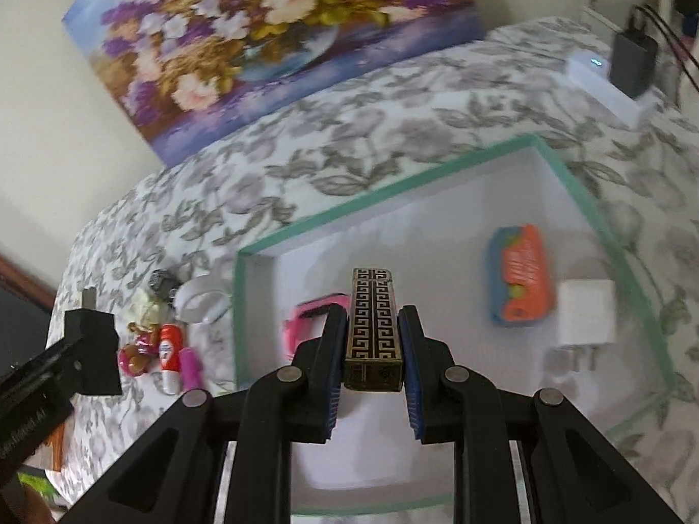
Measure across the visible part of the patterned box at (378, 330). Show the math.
True span ~ 1.7 cm
Edge pixels: (349, 328), (397, 332)
Span in the image = sqrt((397 - 349)**2 + (332 - 328)**2) = 48 px
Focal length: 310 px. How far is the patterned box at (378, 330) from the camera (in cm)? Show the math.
Distance from the camera = focal length * true span / span in the image = 310 * 1.7 / 48 = 11.0 cm
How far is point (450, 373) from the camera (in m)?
0.07
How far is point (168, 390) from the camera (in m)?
0.25
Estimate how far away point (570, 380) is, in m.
0.16
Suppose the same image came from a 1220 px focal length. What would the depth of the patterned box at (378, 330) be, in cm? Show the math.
Distance from the camera = focal length * true span / span in the image = 1220 * 1.7 / 48 = 43.2 cm
